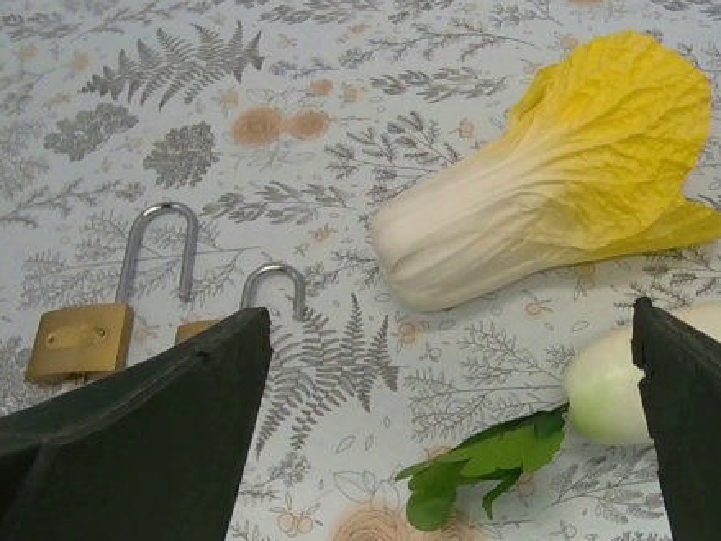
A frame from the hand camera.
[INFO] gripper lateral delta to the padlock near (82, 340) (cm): 22.9 left
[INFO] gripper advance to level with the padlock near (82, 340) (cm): 12.3
